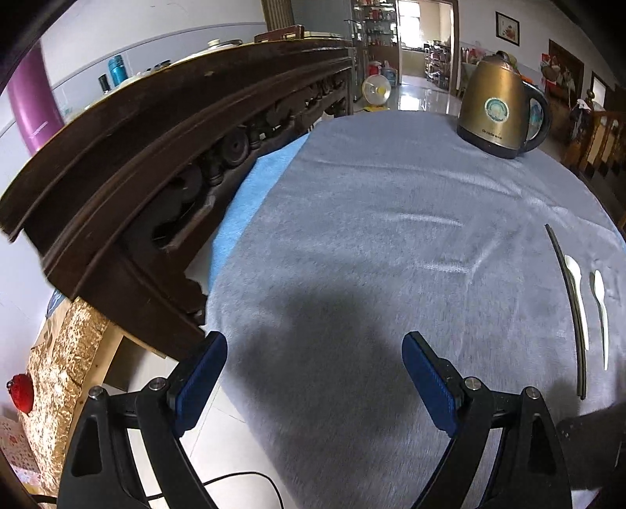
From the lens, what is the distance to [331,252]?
0.233 metres

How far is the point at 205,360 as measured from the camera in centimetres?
8.7

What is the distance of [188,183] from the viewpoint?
9.38 inches

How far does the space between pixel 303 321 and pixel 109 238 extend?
18.9 cm

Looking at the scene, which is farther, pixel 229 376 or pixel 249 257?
pixel 249 257

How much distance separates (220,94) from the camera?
225mm

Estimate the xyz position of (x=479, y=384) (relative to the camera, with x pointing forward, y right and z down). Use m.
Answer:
(0.066, 0.062, 0.043)

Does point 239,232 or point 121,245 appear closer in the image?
point 121,245

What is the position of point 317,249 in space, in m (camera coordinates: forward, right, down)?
(0.238, 0.005, -0.019)

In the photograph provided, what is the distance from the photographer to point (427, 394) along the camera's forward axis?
0.079 meters

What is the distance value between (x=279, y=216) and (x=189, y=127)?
0.151 m

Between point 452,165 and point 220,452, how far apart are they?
3.228 feet

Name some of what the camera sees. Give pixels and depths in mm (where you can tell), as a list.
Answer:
- spoons [577,289]
- purple flask [31,102]
- brass-coloured kettle [500,109]
- dark carved sideboard [176,148]: 199 mm

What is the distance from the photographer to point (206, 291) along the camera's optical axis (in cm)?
31.5

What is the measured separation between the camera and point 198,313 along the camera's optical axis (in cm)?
30.8

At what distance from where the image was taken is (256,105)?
0.292 meters

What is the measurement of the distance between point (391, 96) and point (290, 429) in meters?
3.559
